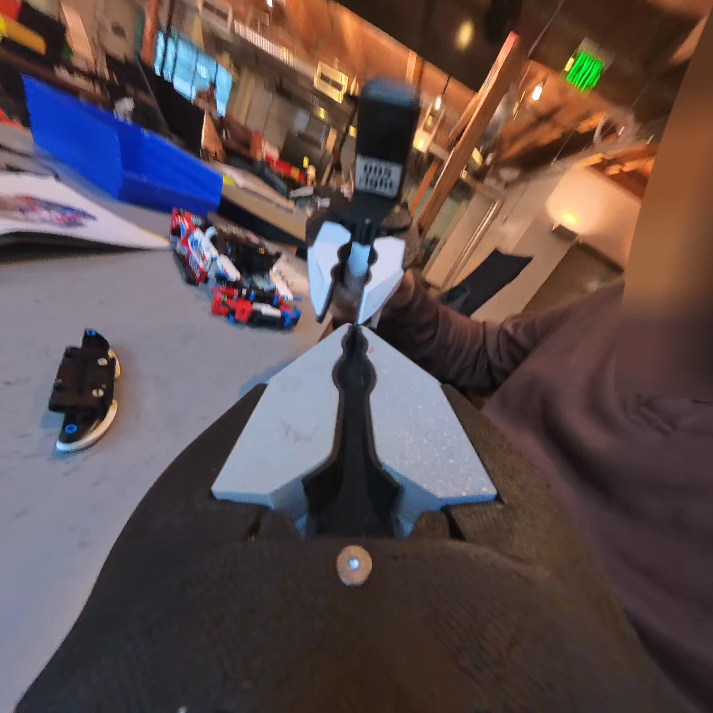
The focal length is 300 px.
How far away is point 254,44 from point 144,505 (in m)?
7.31

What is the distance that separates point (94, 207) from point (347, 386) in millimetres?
478

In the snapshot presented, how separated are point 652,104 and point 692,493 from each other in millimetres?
4925

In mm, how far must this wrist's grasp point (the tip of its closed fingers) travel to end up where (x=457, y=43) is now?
4562

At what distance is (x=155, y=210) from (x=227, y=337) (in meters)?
0.45

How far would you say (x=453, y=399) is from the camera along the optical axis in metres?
0.09

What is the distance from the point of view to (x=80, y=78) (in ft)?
12.65

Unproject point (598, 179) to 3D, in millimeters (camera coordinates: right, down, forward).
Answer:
(3826, -2800, 4723)

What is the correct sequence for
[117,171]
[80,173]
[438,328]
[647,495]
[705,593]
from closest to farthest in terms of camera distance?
[705,593]
[647,495]
[438,328]
[117,171]
[80,173]

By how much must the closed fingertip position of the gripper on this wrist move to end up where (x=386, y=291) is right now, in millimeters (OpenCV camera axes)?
(21, -29, 51)

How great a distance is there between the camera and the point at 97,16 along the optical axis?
14.027ft

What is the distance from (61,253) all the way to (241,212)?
1.800 ft

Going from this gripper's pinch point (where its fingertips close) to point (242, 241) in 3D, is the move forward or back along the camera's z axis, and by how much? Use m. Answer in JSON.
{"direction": "forward", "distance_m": 0.280}

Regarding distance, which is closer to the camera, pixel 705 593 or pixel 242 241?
pixel 705 593

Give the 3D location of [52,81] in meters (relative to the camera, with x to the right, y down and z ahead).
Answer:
(-1.526, -1.382, 1.504)

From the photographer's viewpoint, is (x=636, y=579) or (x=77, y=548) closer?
(x=77, y=548)

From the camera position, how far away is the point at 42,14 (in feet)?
9.00

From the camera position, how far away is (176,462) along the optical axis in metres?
0.07

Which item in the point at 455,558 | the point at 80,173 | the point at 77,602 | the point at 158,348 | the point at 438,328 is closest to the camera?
the point at 455,558

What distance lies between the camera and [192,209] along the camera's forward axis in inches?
25.24

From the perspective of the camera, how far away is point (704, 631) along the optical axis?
14.5cm

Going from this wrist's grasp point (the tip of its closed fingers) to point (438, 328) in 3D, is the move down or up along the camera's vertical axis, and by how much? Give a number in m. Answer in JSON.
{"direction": "up", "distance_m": 0.026}

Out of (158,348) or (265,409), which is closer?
(265,409)

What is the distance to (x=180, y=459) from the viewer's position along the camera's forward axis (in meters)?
0.07

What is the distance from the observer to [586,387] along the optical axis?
0.897 feet

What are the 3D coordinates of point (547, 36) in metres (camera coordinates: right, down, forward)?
(1.911, -3.193, 2.986)
